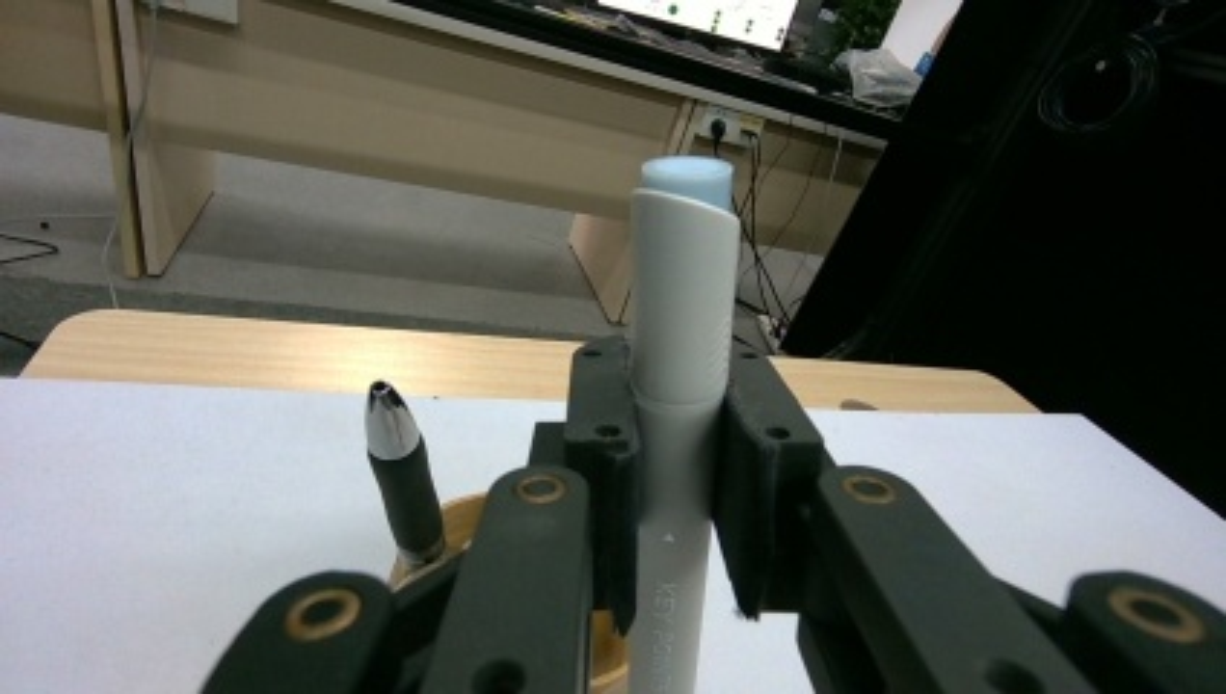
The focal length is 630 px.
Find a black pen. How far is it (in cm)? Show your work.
Location: (397, 455)
Edges: (376, 481), (426, 466)
Size in the image = sqrt((426 - 376)^2 + (481 - 466)^2) = 52 px
Physical size: about 1.0 cm
Distance from the camera = focal length * physical size / size in the image = 630 * 1.0 / 52 = 12.1 cm
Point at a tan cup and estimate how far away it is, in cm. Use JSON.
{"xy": [461, 510], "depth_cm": 19.4}
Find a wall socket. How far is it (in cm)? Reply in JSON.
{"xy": [741, 125], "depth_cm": 156.8}
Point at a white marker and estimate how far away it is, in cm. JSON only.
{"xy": [683, 224], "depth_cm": 7.7}
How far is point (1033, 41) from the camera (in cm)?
116.4
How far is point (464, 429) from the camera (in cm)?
33.8
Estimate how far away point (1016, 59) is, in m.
1.182
